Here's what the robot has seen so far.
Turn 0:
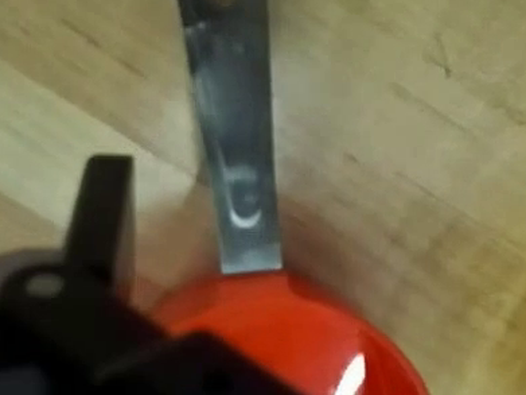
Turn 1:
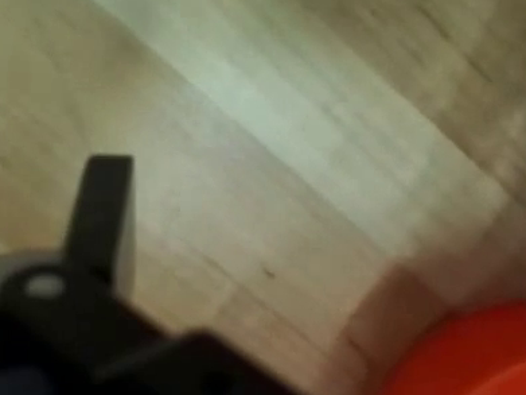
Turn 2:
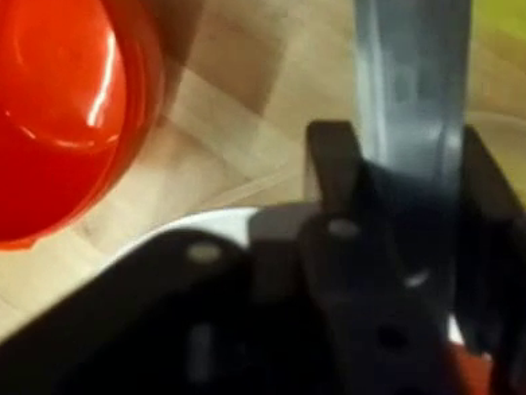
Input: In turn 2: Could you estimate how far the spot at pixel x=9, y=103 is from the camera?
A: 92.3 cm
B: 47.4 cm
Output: B
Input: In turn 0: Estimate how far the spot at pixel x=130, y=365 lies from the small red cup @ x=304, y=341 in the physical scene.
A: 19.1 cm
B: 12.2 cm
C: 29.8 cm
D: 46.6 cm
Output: B
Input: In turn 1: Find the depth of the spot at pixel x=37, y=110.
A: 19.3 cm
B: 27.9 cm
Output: A
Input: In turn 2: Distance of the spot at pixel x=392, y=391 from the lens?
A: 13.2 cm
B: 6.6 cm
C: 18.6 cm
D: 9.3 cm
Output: D
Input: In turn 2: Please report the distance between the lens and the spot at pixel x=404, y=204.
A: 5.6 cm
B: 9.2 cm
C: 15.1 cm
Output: C
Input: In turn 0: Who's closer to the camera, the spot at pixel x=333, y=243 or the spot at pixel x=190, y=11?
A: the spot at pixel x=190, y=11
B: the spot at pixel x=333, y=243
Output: A
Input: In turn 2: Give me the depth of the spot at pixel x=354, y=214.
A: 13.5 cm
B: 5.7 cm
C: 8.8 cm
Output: A
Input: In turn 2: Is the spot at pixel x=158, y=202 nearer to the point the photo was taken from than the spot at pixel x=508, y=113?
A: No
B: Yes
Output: A
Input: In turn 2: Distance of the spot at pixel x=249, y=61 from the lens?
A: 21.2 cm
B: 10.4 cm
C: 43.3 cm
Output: C
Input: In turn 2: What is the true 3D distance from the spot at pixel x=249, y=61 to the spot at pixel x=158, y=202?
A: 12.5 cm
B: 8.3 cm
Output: B
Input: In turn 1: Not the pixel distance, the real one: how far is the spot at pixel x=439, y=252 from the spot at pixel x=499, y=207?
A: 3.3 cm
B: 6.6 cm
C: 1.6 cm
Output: C
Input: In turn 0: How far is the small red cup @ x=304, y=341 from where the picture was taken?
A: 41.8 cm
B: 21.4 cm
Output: B
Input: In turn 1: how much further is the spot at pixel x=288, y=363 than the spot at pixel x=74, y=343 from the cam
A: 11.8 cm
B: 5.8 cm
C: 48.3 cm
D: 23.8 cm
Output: A
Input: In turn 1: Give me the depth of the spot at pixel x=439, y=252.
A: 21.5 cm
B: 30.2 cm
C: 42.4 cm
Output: A
